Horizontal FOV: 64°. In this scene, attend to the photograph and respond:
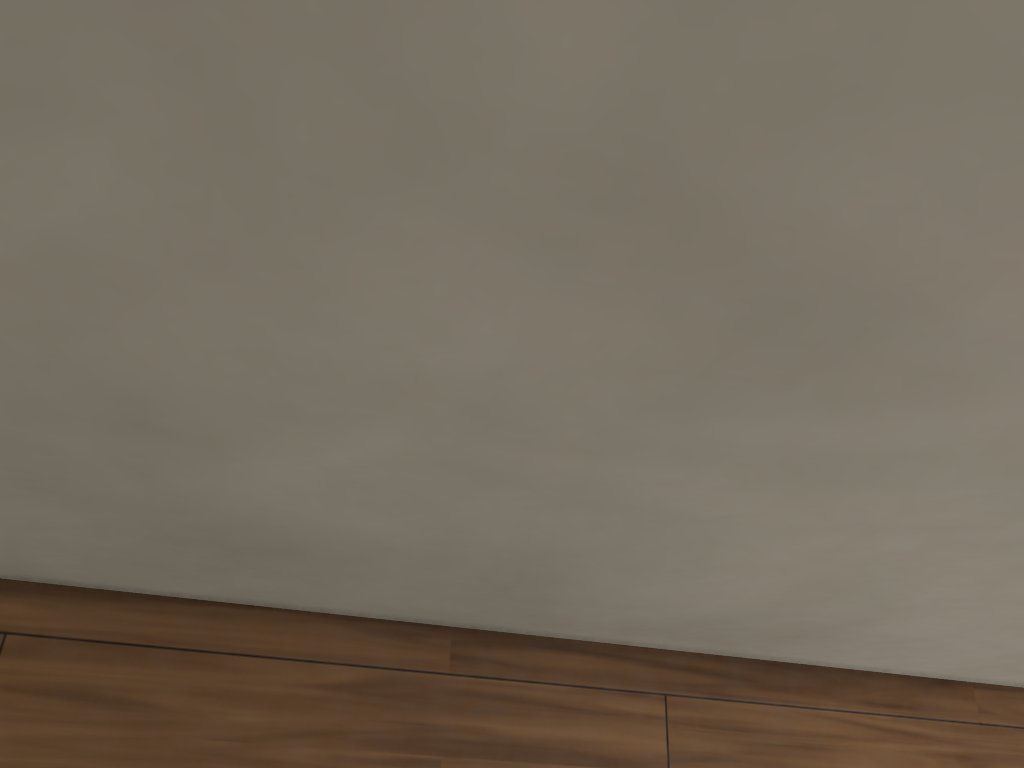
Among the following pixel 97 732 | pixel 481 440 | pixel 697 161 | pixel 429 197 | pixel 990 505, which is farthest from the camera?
pixel 97 732

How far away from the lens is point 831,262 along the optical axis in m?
0.49

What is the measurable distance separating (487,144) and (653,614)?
102.9 cm

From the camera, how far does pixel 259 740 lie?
127.5 centimetres

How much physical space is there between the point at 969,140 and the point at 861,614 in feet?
3.28

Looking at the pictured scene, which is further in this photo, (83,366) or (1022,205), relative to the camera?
(83,366)

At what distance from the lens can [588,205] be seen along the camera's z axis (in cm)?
45.5

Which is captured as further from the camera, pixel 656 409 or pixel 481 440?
pixel 481 440

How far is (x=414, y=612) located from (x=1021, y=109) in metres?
1.17

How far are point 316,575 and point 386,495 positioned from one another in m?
0.37

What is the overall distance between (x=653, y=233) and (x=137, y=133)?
28.5 cm

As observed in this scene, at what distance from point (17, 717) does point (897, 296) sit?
131.2cm

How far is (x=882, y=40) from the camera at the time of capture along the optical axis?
353mm

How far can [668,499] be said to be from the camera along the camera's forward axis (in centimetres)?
84.7

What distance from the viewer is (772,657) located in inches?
61.04

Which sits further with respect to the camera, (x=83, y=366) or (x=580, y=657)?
(x=580, y=657)

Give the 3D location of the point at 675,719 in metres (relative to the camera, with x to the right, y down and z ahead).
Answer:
(0.296, 0.608, 1.474)

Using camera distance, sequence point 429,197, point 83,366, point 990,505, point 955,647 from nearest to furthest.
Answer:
point 429,197, point 83,366, point 990,505, point 955,647

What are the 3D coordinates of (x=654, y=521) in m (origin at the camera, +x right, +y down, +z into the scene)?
(0.159, 0.153, 0.908)

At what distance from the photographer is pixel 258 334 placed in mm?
593

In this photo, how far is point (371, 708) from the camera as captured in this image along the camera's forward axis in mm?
1341

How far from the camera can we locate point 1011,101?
1.243ft

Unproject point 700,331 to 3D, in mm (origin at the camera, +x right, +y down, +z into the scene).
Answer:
(130, -36, 563)
